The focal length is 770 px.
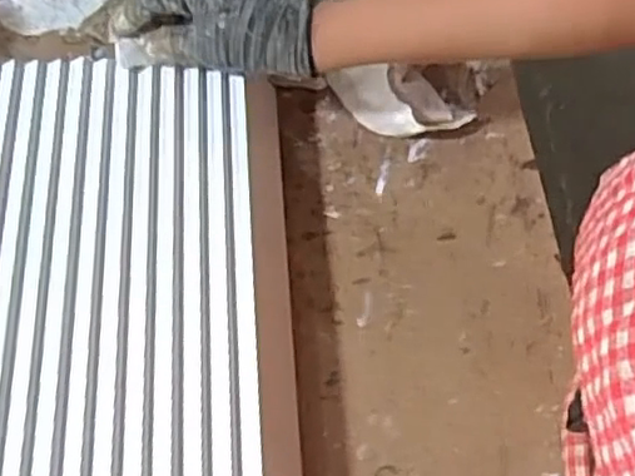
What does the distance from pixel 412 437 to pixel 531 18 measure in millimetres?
268

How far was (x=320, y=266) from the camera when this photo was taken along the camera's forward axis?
1.856ft

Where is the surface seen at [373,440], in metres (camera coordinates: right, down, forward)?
(0.037, 0.131, 0.499)

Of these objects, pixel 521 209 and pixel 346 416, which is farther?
pixel 521 209

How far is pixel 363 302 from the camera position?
0.55 metres

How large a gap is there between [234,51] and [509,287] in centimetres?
25.4

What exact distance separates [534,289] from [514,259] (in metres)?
0.03

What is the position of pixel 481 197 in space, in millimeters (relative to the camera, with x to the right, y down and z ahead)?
(127, -31, 593)

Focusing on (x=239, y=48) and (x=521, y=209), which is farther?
(x=521, y=209)

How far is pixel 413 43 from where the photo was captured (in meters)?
0.48

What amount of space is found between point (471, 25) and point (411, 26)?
3.9cm

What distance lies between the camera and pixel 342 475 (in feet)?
1.61

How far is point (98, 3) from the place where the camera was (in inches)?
26.94

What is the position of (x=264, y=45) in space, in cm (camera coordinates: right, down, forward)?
(-3.5, -12.8, 52.1)

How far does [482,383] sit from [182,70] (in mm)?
320

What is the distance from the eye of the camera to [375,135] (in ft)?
2.03

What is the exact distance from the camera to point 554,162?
5.308 ft

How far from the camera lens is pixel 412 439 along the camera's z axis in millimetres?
499

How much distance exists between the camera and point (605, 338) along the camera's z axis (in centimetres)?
23.0

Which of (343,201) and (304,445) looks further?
(343,201)

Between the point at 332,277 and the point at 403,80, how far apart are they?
164mm
